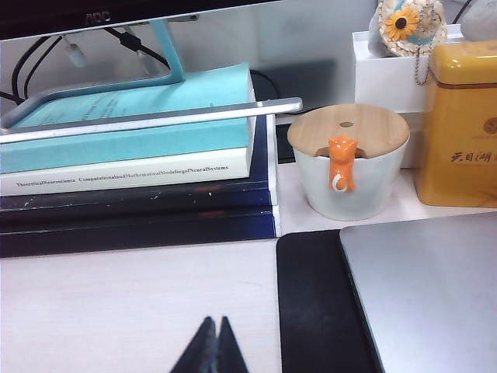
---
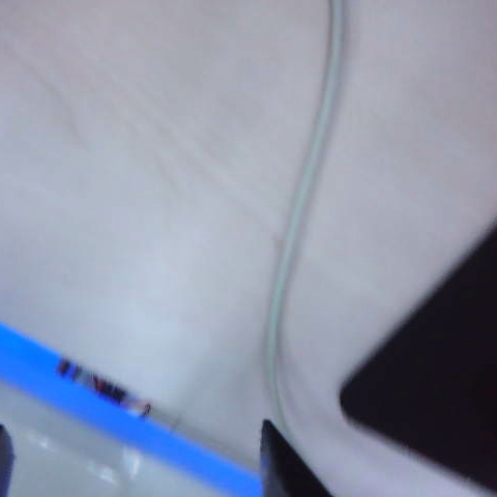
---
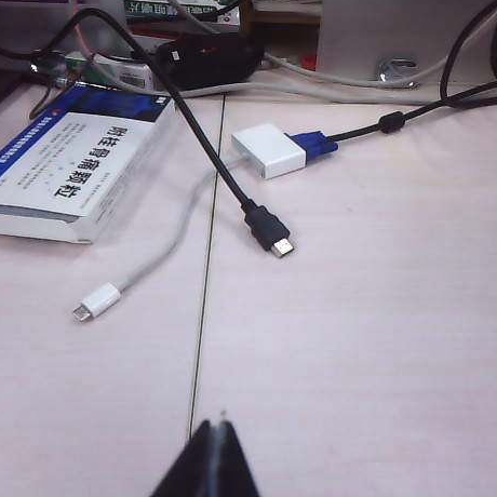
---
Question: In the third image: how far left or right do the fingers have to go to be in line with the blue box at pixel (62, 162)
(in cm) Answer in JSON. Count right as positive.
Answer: {"right_cm": -14.2}

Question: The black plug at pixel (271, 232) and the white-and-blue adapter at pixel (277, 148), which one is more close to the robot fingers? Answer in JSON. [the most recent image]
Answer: {"value": "black plug"}

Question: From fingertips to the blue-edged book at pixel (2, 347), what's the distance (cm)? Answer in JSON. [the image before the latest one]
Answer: {"value_cm": 14.8}

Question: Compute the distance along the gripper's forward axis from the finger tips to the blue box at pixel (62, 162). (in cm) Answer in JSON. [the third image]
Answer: {"value_cm": 27.7}

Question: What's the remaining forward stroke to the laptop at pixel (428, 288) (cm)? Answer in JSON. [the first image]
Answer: {"value_cm": 10.6}

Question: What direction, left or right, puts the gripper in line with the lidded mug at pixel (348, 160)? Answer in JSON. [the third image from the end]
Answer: {"value": "right"}

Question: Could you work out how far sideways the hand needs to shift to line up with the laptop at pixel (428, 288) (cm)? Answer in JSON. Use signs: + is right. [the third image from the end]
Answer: {"right_cm": 12.4}

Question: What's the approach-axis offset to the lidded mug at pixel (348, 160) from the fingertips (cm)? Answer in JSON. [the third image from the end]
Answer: {"value_cm": 18.1}

